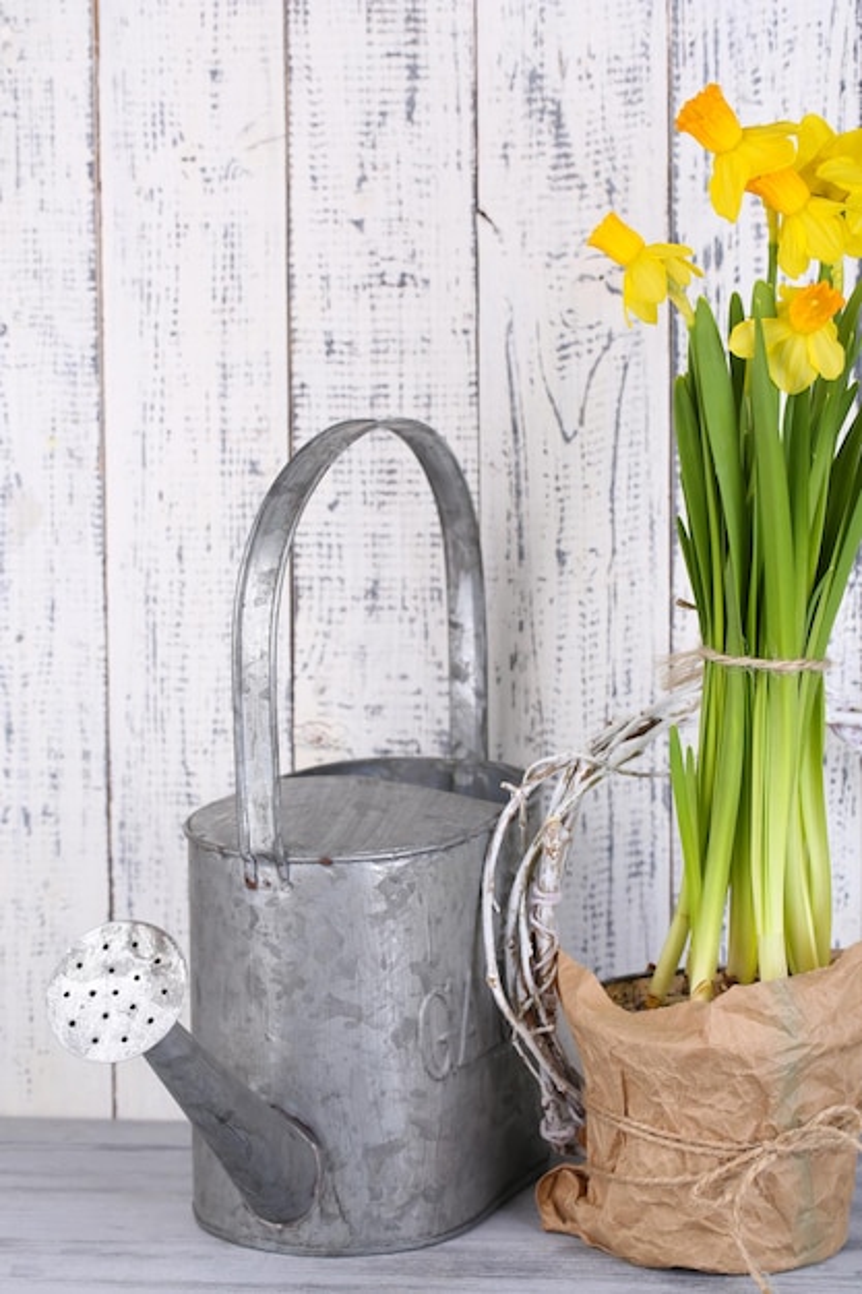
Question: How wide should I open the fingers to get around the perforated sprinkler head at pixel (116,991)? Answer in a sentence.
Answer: I'd say 5.8 centimeters.

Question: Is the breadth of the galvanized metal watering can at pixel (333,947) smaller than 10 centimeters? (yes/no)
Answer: no

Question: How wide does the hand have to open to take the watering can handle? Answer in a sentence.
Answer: I'd put it at 10.6 centimeters.

